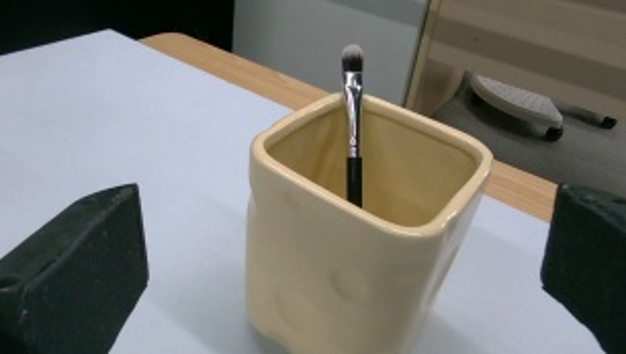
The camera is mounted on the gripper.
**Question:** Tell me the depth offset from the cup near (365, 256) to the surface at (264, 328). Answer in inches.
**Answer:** 2.6

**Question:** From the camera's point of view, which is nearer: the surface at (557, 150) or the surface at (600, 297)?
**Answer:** surface at (600, 297)

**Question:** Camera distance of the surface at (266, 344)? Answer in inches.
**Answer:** 8.9

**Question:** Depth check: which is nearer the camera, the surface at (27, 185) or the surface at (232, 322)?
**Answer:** surface at (232, 322)

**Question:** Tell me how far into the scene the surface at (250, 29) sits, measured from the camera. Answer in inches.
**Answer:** 69.6

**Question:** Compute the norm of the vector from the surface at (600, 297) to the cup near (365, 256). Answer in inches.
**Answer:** 3.2

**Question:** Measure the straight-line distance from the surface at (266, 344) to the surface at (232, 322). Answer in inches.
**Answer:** 0.9

